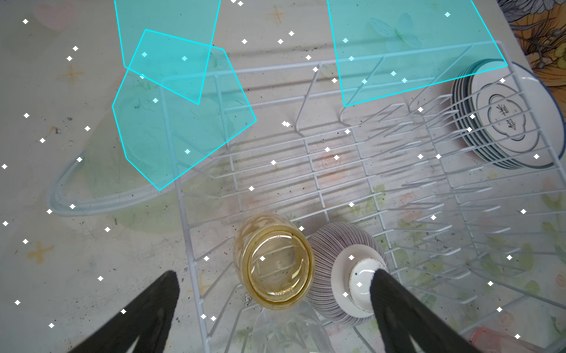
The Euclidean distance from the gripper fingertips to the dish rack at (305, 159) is 23.2 cm.
